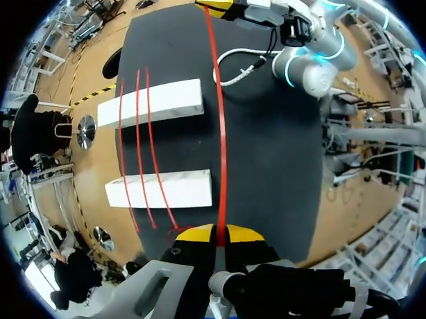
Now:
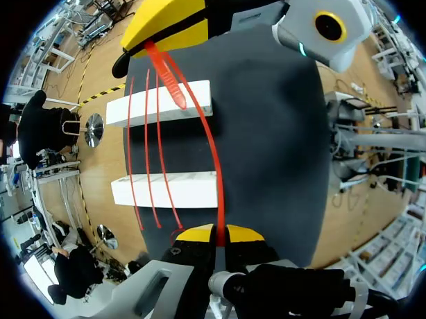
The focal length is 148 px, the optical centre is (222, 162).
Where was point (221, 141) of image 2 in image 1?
[213, 140]
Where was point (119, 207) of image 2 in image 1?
[114, 209]
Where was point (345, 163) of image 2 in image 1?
[338, 157]
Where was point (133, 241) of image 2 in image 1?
[130, 242]
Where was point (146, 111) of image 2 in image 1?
[137, 112]
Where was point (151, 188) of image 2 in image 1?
[145, 189]
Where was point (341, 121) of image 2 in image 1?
[334, 116]
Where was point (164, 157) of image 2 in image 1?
[156, 157]
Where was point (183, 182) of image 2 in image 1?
[177, 181]
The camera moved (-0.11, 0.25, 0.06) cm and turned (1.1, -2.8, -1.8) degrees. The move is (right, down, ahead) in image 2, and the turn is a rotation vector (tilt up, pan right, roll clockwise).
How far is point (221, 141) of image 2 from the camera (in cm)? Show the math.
Same point in image 1: (213, 140)
Lens distortion: small
Corrected for the turn = (213, 140) rotated by (-1.1, 2.8, 1.8) degrees = (221, 143)
Parallax in y = 143 - 141 = 2 px, too small to triangulate
Depth ≈ 40.6 cm
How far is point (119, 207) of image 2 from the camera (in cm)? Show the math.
Same point in image 1: (114, 209)
Lens distortion: too large to triangulate
Depth ≈ 123.3 cm
